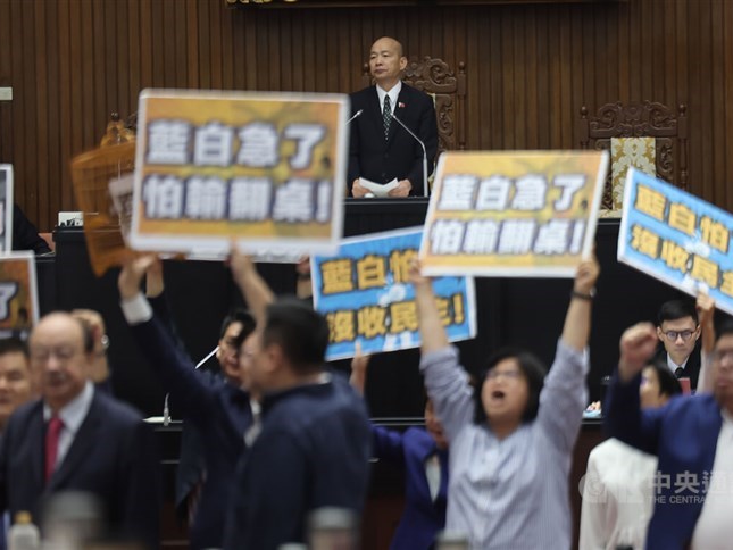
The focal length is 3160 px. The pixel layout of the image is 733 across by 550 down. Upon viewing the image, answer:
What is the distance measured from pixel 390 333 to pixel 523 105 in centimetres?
1066

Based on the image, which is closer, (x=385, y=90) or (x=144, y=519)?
(x=144, y=519)

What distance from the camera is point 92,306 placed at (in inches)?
589

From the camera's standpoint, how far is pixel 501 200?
365 inches

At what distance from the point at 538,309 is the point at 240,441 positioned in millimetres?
6350

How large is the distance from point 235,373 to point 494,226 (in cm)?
97

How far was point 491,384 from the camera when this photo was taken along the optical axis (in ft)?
28.3

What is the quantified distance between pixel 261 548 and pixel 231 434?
163 cm

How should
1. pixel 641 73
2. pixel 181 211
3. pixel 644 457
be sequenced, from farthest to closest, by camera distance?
pixel 641 73 > pixel 644 457 > pixel 181 211

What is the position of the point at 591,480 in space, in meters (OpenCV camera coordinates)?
(0.78, 0.71, 10.97)

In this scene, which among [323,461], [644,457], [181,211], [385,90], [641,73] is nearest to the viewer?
[323,461]

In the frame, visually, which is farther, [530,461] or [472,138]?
[472,138]

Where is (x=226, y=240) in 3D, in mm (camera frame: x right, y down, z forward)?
(-368, -91, 8330)

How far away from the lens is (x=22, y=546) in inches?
264

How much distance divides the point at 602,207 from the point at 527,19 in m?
1.64

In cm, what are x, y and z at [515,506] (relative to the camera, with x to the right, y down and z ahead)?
(39, 61, 830)

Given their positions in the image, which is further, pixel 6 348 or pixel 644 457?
pixel 644 457

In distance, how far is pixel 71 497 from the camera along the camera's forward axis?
7085 mm

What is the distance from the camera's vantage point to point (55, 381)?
7.68m

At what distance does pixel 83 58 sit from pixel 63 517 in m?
16.5

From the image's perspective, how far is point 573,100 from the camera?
2143 centimetres

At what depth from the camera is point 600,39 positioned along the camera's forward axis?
21.4 m

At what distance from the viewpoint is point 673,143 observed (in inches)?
835
